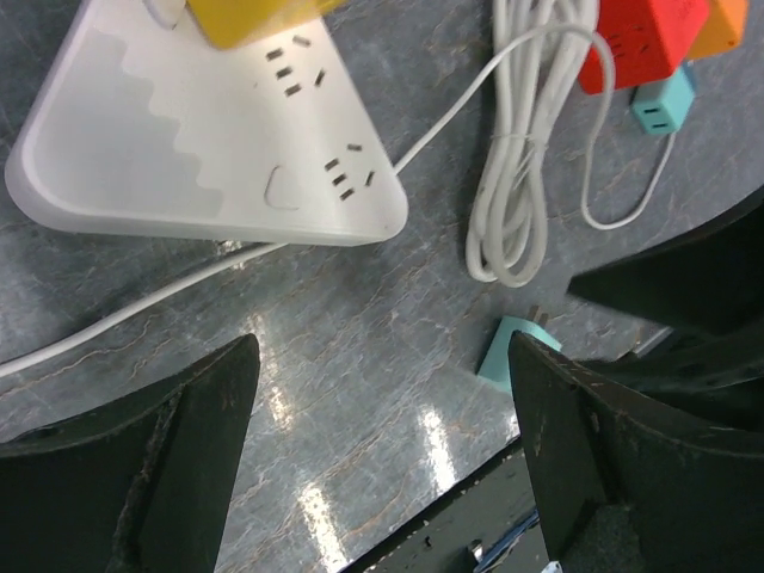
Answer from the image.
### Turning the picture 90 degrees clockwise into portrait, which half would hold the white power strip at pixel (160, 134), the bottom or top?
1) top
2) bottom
1)

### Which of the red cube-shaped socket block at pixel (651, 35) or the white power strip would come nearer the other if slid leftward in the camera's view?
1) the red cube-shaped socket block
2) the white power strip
1)

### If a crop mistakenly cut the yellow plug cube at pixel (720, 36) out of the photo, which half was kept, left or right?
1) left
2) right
1)

